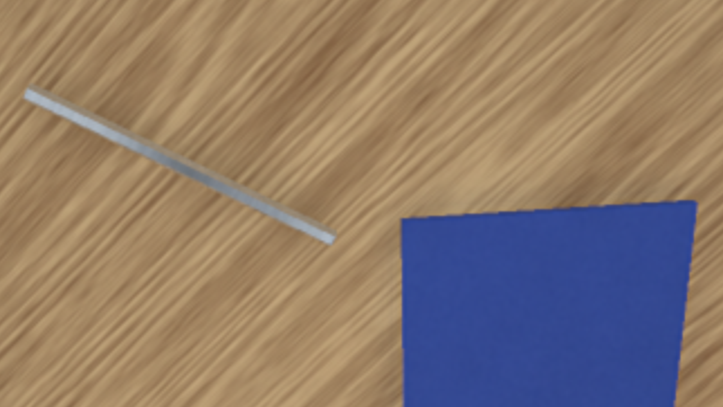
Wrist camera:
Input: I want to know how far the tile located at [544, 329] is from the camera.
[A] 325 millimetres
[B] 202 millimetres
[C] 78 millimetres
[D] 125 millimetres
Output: [B] 202 millimetres
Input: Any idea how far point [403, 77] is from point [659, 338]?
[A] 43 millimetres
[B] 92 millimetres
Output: [B] 92 millimetres
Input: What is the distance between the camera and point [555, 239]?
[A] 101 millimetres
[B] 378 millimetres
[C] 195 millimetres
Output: [C] 195 millimetres
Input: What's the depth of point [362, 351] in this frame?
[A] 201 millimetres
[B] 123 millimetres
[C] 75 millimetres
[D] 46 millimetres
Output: [A] 201 millimetres
